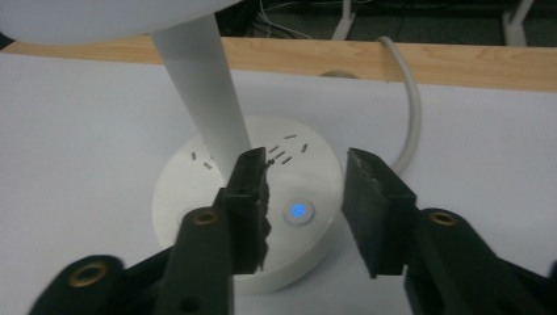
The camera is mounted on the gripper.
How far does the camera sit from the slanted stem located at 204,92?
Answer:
About 11.1 cm.
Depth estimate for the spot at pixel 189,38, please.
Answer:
About 9.5 cm.
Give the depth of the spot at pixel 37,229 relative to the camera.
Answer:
About 20.7 cm.
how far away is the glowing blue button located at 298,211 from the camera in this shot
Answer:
About 15.2 cm.
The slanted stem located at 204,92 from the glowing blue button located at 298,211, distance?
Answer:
About 7.9 cm.
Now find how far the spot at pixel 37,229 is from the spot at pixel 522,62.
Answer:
About 44.9 cm.
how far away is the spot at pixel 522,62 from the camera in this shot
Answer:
About 28.1 cm.
